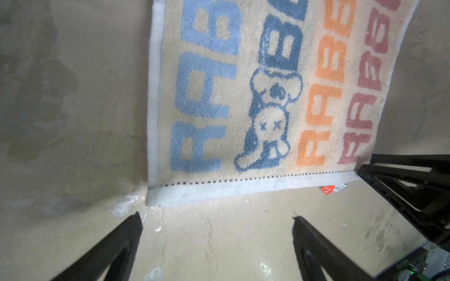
<question>Does the red tag @ (327, 189) appear somewhere other than right of the photo's centre?</question>
<answer>No.</answer>
<question>If the gripper pushed the red tag @ (327, 189) sideways away from itself, which way would the red tag @ (327, 189) slide, left or right, from the camera's view?</question>
<answer>Right.</answer>
